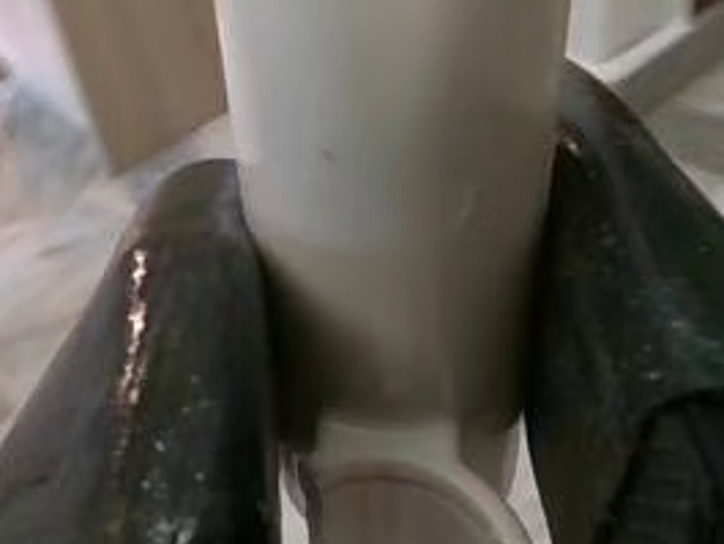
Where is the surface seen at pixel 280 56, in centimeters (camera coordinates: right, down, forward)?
(-0.5, -1.3, 6.6)

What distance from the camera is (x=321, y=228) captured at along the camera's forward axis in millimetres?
71

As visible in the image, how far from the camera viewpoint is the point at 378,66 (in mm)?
63

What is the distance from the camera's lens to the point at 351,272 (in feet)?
0.235

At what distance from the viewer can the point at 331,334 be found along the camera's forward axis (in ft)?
0.245

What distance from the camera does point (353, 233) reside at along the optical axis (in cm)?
7.0

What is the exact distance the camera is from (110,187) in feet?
4.582

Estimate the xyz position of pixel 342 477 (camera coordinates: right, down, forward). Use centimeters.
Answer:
(-0.1, 1.4, 7.6)

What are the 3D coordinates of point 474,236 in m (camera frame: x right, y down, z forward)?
(0.007, -0.002, 0.070)

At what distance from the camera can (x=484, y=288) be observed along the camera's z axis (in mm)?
73

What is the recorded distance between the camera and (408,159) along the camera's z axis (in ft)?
0.218

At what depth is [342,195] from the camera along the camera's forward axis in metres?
0.069
